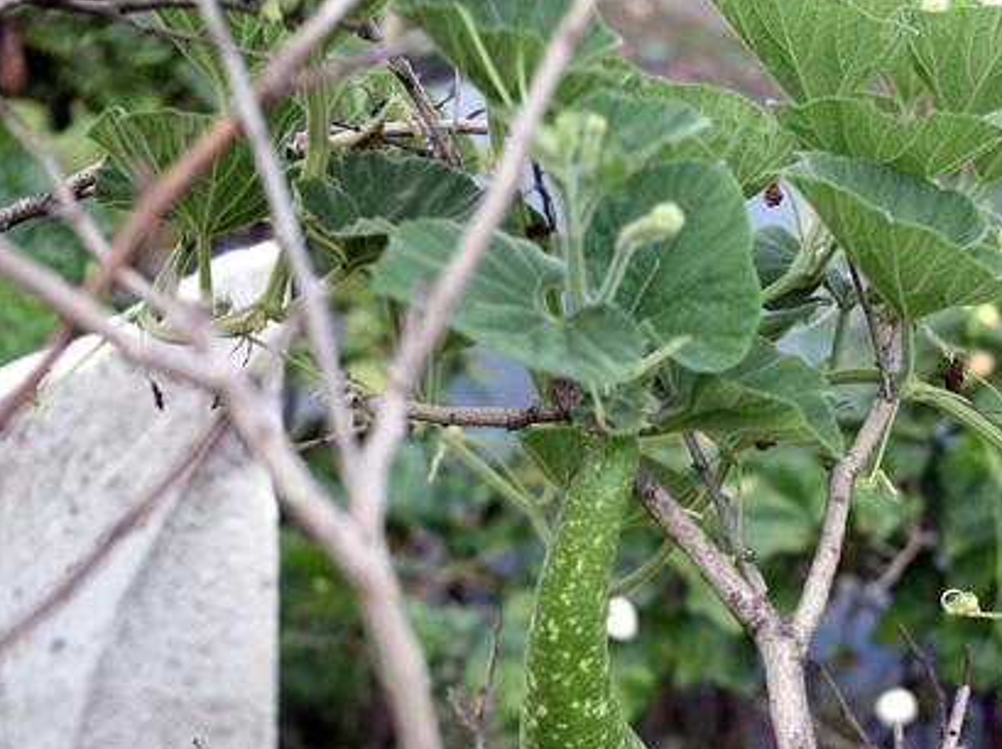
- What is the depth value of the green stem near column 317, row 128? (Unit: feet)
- I'd say 4.0 feet.
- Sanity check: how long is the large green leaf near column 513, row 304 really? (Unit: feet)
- around 0.5 feet
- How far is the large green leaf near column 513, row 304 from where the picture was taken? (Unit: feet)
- About 3.6 feet from the camera.
